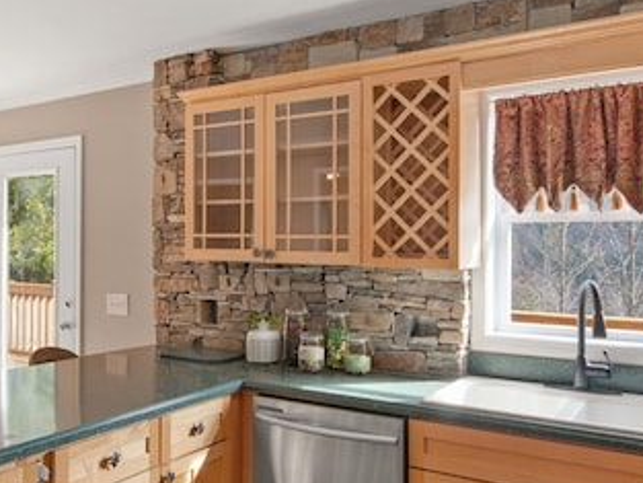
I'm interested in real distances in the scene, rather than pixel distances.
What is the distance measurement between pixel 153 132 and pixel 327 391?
1.98m

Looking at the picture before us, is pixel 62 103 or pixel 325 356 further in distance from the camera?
pixel 62 103

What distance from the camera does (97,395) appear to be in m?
2.32

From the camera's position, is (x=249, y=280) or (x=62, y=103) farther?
(x=62, y=103)

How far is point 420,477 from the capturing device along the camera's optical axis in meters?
2.41

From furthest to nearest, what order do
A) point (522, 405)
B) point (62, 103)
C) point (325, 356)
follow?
point (62, 103) > point (325, 356) > point (522, 405)

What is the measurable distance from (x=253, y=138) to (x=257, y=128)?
5cm

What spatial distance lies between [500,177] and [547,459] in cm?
113

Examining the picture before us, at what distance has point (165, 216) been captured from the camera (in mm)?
3628

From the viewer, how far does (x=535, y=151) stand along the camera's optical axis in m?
2.85

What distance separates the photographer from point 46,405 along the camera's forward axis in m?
2.13

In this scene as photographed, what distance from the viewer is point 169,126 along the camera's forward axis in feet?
11.9

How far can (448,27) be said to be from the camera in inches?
120

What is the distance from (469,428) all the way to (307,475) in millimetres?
630

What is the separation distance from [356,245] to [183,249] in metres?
1.04

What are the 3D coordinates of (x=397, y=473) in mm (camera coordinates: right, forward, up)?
(249, 2422, -798)

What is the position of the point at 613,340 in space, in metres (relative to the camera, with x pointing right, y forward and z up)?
(1.10, 2.86, -0.38)

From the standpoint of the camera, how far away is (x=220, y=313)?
137 inches

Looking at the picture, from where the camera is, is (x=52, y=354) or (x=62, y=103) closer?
(x=52, y=354)

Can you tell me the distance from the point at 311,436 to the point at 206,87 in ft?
5.91

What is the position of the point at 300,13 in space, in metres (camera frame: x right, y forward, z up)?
(-0.11, 3.14, 1.03)

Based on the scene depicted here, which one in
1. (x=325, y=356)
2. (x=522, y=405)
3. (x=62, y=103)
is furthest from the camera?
(x=62, y=103)

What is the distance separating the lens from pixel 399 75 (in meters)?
2.85
